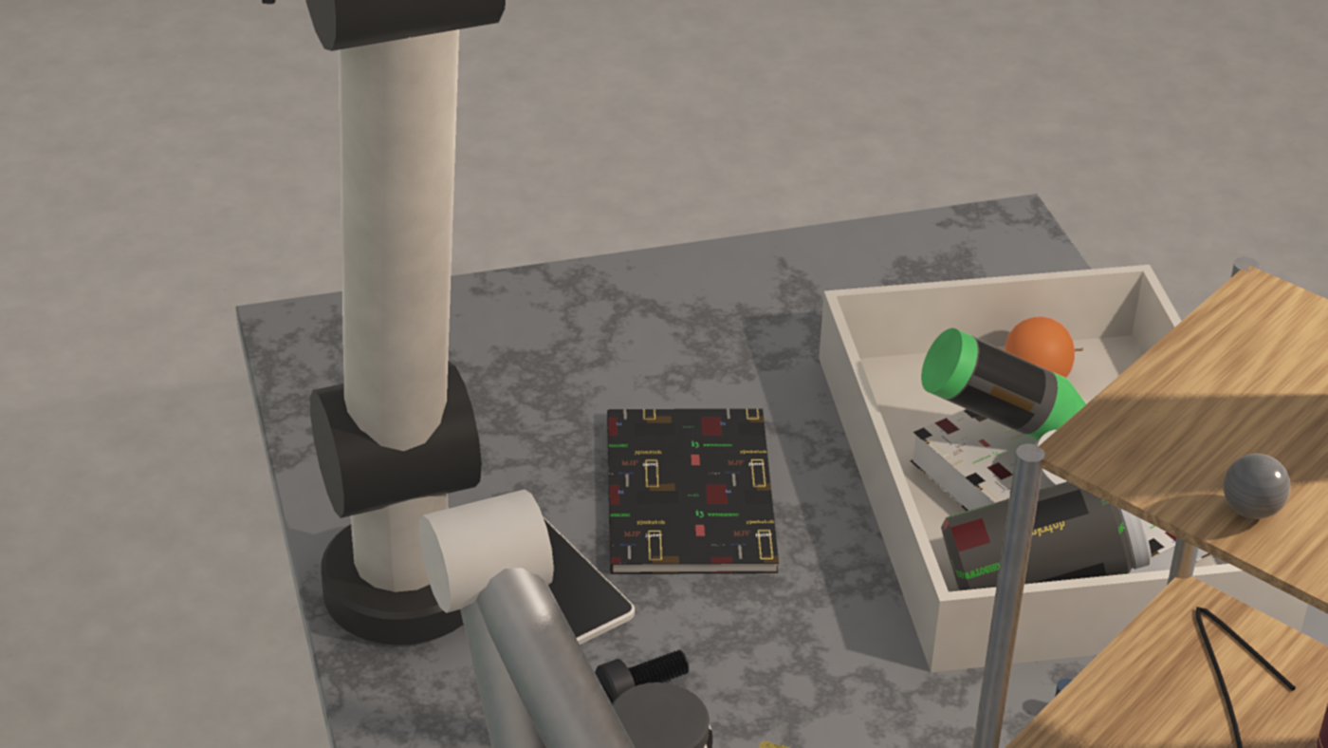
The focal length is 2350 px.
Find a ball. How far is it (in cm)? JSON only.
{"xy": [1256, 486], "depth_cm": 117.9}
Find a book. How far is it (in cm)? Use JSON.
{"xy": [690, 492], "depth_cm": 194.8}
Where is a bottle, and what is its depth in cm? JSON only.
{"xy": [998, 384], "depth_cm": 188.8}
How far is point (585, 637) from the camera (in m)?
1.818
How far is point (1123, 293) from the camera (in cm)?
211.6
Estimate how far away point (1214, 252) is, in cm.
363.8
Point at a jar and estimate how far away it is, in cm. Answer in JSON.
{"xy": [1059, 540], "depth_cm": 178.5}
